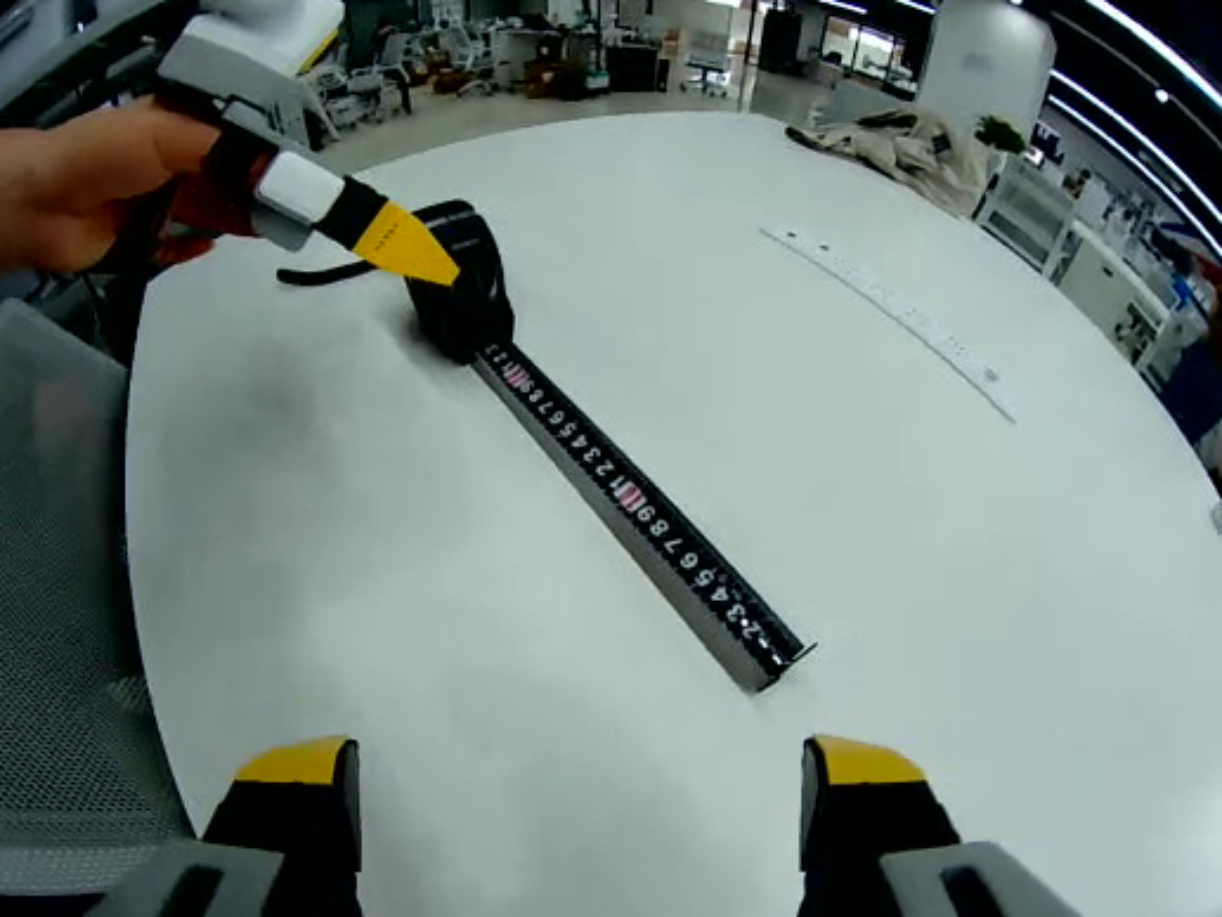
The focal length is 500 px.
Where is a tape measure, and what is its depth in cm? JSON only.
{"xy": [724, 610], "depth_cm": 19.7}
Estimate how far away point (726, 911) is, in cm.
14.3
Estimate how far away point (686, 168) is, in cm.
50.5
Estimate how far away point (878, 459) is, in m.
0.26
